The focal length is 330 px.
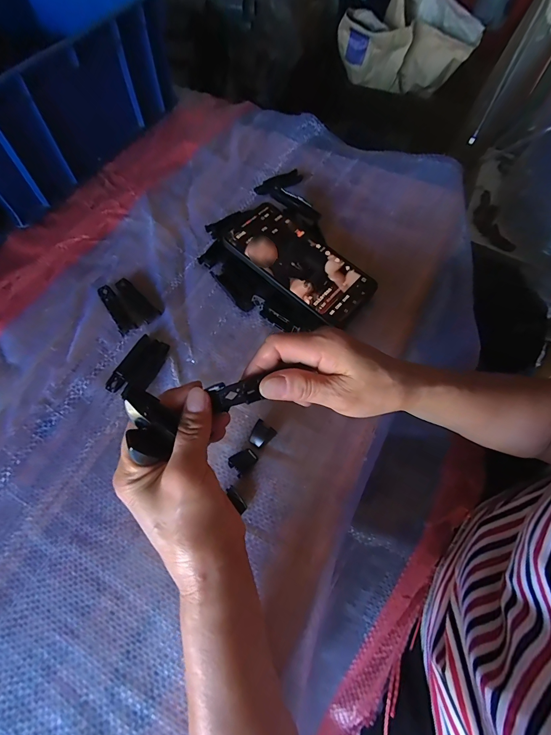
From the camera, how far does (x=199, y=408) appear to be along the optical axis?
0.696ft

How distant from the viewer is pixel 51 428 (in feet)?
0.995

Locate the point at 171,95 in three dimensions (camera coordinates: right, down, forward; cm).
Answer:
(-16.0, -41.8, 50.8)

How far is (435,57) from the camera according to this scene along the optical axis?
0.837 meters

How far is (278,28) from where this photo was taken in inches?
33.84

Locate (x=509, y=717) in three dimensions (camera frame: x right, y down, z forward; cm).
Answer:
(11.7, 17.4, 16.8)

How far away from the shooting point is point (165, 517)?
187 mm

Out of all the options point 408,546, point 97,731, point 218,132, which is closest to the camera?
point 97,731

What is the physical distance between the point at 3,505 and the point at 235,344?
23.9cm

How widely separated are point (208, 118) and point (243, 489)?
1.746ft

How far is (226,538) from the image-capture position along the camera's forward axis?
197mm

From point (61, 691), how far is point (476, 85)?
137.8 centimetres

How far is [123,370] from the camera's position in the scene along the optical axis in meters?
0.318

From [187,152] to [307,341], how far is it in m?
0.402

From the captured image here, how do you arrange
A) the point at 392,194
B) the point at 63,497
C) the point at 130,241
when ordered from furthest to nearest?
the point at 392,194 → the point at 130,241 → the point at 63,497

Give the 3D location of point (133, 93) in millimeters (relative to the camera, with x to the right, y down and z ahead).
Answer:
(-193, -370, 446)

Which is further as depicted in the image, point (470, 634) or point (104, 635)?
point (104, 635)

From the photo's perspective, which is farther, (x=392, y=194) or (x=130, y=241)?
(x=392, y=194)

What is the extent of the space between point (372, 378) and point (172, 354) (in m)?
0.202

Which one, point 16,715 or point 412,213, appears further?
point 412,213

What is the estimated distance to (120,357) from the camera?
33.4cm

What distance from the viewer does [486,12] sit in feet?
5.423

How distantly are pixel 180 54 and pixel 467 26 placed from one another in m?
0.714
